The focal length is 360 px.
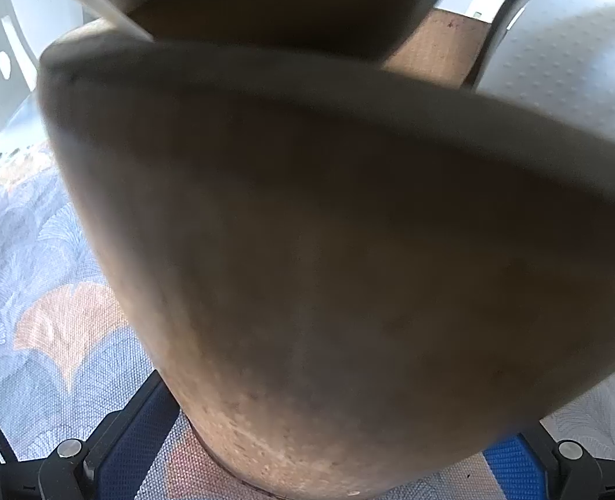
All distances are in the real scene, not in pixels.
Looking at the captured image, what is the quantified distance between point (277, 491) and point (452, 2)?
1.169 metres

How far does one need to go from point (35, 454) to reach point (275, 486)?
0.091 m

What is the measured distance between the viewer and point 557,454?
0.193ft

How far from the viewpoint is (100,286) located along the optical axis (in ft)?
0.463

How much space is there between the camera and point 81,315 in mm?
130

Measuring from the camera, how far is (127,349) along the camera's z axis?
0.124 metres

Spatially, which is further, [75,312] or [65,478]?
[75,312]

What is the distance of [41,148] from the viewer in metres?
0.208

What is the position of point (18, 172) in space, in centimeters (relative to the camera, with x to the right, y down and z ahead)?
(-20.5, -5.9, 18.7)

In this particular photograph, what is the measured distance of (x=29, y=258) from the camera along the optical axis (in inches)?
5.68

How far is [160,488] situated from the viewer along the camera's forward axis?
90 millimetres

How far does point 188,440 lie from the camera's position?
10.4cm

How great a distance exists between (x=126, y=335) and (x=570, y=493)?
0.153m

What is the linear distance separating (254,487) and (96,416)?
0.207 ft

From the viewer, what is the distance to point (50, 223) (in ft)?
0.529

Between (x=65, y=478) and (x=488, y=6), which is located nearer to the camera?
(x=65, y=478)

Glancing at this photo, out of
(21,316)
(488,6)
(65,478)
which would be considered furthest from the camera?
(488,6)

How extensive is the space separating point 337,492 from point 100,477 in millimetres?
62

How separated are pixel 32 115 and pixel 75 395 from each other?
31.8cm

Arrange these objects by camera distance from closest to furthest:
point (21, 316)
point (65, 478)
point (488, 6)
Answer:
point (65, 478)
point (21, 316)
point (488, 6)

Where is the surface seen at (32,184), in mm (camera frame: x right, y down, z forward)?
(-180, -46, 180)

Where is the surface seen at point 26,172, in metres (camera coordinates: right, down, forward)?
(-0.195, -0.057, 0.187)
